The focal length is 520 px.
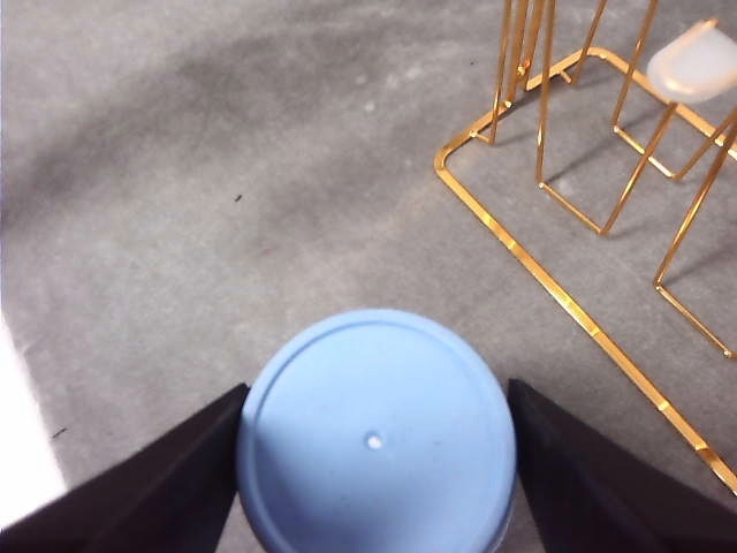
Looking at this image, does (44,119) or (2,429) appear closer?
(2,429)

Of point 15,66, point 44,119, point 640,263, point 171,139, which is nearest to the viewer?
point 640,263

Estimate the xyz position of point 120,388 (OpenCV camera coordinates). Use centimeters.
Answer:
(-13.6, 6.0, 27.7)

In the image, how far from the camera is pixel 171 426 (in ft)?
0.87

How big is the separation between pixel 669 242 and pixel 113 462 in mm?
301

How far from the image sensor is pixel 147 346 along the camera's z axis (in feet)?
0.93

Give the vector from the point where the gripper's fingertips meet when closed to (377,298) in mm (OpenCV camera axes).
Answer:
(-1, -17, 152)

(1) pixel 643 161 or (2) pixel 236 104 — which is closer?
(1) pixel 643 161

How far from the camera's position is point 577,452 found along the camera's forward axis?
0.09 m

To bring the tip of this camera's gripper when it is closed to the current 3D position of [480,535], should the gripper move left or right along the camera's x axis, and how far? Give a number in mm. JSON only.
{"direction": "right", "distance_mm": 17}

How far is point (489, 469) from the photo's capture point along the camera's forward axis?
0.10 m

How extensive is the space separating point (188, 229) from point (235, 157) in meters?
0.06

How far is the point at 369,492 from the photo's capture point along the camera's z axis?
0.10 metres

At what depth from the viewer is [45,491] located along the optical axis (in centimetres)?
26.1

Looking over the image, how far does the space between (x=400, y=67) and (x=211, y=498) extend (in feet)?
0.98

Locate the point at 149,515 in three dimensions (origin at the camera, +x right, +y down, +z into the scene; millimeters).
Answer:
(-34, 36, 78)

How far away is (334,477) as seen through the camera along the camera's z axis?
0.332ft

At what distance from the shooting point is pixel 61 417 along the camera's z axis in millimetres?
276

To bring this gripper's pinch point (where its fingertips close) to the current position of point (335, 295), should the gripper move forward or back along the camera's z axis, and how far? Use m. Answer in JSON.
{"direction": "forward", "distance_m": 0.156}

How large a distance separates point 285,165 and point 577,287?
183 mm

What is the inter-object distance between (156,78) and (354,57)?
0.14 meters

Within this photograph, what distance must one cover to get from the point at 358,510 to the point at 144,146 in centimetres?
31.4

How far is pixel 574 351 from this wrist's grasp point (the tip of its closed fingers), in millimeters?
157

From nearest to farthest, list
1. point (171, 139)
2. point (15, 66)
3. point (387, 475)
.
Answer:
point (387, 475) < point (171, 139) < point (15, 66)

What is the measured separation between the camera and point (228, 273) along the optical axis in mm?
295

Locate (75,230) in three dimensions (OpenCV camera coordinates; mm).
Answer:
(-187, -27, 324)

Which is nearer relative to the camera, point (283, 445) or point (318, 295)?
point (283, 445)
